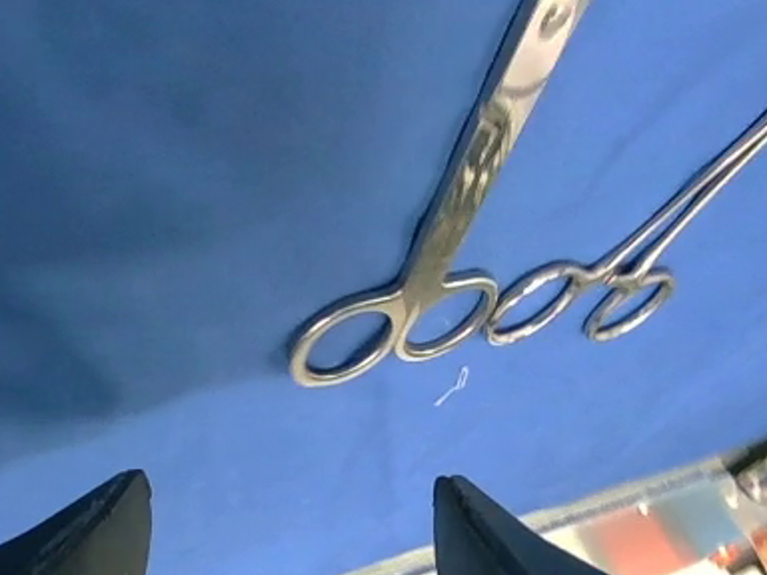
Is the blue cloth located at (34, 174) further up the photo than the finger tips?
Yes

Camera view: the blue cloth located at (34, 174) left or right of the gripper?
Left

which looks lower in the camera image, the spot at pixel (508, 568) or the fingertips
The spot at pixel (508, 568)

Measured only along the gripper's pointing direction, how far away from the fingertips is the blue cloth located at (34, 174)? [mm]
6 mm

